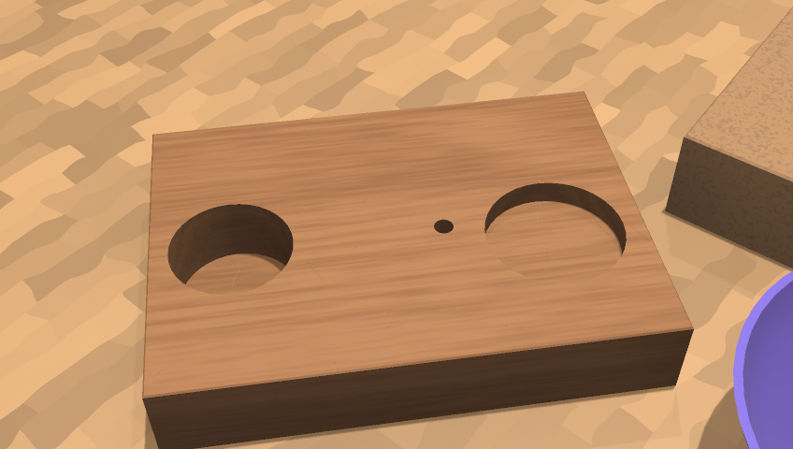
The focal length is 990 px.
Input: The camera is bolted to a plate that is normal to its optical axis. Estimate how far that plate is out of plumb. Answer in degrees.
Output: 45
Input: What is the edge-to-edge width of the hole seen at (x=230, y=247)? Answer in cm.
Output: 4.0
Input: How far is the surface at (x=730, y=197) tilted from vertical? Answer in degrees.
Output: 0
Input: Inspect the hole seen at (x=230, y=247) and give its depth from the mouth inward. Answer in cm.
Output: 2.4
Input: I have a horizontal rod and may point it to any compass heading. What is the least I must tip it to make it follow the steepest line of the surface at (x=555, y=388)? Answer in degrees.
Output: 90
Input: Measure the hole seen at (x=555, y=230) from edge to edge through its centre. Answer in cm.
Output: 4.5
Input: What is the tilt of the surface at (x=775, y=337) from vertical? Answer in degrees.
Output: 30
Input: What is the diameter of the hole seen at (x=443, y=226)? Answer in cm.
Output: 0.6
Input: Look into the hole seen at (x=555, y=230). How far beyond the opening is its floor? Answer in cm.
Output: 0.9
